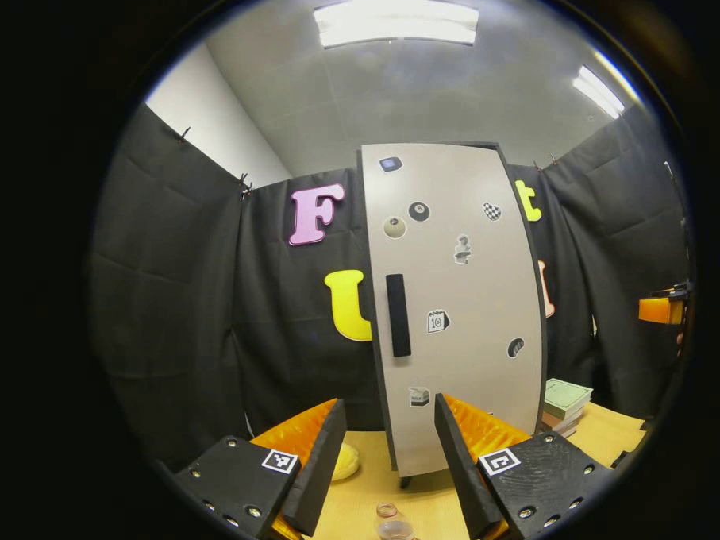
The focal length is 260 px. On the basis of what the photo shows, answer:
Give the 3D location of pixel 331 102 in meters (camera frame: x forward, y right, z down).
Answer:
(2.006, -0.353, -1.919)

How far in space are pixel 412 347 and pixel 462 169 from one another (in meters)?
0.48

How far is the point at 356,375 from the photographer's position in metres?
0.89

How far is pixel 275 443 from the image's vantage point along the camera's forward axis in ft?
0.29

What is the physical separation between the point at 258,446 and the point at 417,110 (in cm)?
284.7

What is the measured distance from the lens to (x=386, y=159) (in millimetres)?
561

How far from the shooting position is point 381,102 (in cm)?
199.4

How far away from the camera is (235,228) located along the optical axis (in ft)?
4.18

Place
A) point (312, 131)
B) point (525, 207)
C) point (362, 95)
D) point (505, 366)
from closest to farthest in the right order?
1. point (505, 366)
2. point (525, 207)
3. point (362, 95)
4. point (312, 131)

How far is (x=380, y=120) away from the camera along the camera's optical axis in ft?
7.34

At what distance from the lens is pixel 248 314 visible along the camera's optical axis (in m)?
1.08

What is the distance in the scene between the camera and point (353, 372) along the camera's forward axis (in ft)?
2.93

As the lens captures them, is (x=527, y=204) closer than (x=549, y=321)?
No

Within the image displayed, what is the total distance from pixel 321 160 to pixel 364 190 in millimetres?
2810

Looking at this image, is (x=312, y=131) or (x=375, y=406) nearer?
(x=375, y=406)

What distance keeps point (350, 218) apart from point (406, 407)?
35.45 inches

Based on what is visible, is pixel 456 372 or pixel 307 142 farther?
pixel 307 142

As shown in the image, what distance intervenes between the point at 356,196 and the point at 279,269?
0.53 m

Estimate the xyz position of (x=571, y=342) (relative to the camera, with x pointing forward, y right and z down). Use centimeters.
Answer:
(83.3, 98.4, 39.0)

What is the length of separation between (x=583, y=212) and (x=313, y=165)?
3.03m

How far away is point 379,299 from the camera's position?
489mm

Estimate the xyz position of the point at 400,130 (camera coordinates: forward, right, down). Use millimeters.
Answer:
(2365, 394, -1748)

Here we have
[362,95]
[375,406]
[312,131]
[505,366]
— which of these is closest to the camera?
[505,366]
